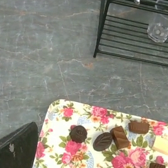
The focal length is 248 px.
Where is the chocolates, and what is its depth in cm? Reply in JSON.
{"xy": [102, 141], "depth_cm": 40.1}
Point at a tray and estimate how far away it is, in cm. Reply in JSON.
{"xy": [59, 153], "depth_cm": 38.9}
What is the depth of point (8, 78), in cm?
43.4
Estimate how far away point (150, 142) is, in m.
0.426
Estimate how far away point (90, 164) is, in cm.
39.0
